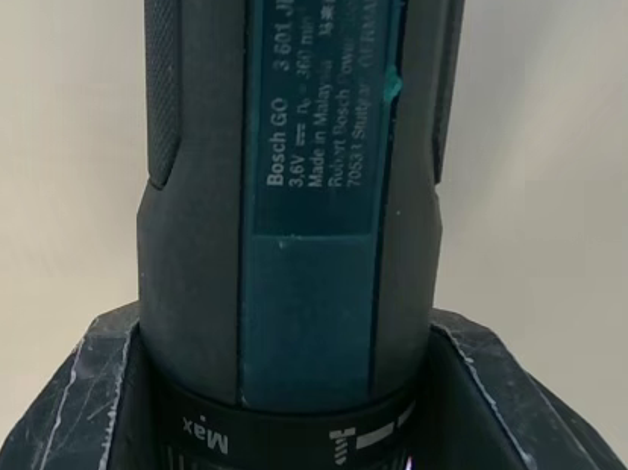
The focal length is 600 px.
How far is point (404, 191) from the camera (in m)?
0.064
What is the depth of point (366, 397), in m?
0.070
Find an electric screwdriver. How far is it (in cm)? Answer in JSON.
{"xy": [305, 6], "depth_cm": 5.7}
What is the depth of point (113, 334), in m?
0.078
